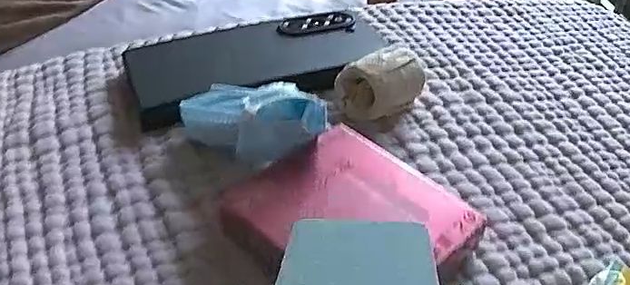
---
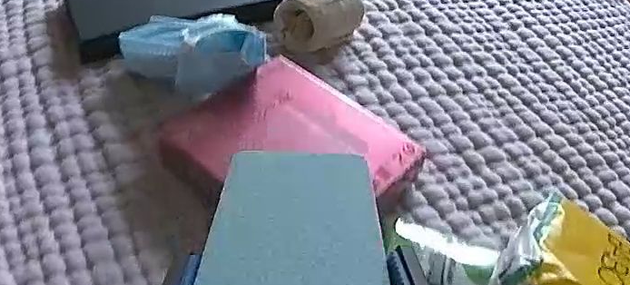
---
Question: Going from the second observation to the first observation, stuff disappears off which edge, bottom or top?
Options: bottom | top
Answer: bottom

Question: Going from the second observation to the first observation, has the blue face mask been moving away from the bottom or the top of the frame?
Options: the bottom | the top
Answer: the top

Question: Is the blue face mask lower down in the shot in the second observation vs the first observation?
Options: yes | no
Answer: no

